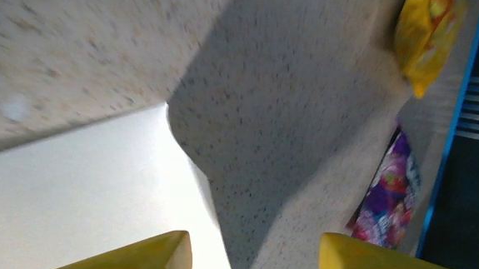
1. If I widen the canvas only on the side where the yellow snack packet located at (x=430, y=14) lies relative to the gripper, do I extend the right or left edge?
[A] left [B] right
B
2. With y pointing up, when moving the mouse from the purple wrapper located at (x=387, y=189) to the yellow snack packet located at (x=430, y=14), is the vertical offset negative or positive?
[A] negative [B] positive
B
